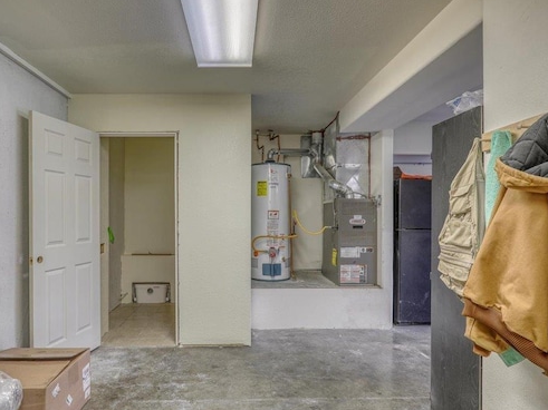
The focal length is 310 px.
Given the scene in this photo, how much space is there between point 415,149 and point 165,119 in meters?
3.45

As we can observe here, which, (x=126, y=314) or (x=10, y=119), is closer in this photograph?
(x=10, y=119)

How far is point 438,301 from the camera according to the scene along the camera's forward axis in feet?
6.02

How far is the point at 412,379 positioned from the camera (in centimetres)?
256

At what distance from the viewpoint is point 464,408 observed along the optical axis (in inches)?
63.0

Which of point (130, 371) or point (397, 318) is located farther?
point (397, 318)

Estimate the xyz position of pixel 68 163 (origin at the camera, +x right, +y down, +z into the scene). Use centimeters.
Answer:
(-180, -37, 252)

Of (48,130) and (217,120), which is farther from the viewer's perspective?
(217,120)

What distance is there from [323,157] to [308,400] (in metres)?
3.02

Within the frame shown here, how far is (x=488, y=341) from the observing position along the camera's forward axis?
1124 mm

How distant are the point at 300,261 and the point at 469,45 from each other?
3.33 meters

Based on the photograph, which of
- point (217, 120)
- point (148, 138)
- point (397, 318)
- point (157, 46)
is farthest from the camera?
point (148, 138)

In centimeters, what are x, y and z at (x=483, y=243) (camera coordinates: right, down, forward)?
(71, 13, 111)

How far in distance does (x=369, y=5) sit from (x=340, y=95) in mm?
1386

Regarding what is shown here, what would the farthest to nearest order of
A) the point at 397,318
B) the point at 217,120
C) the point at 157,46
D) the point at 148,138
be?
the point at 148,138 → the point at 397,318 → the point at 217,120 → the point at 157,46

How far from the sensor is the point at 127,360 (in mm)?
2606

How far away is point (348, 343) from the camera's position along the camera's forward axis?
3181mm

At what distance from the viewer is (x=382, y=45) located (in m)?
2.25

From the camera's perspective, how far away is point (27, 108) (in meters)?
2.31

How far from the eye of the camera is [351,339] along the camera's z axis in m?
3.30

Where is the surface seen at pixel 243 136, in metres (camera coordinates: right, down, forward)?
(-0.32, -0.68, 3.05)

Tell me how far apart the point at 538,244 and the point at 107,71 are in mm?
2887

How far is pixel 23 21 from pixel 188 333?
2754mm
